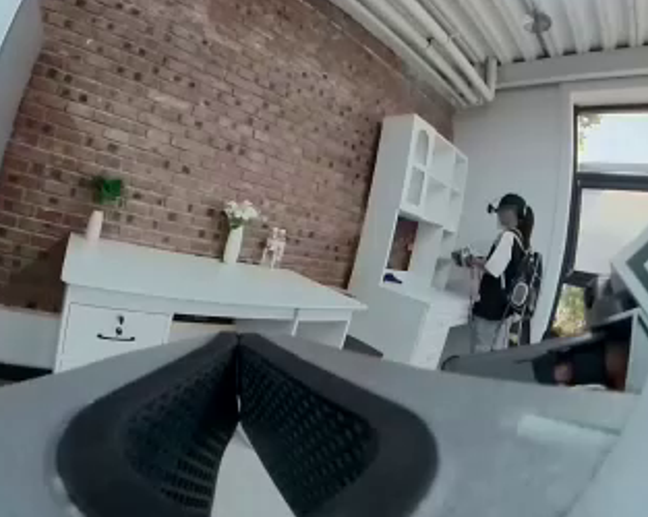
foreground pick, the point at [135, 180] vs the point at [340, 276] - the point at [135, 180]
farthest of the point at [371, 65] and the point at [203, 402] - the point at [371, 65]
pixel of the red brick wall - [193, 71]
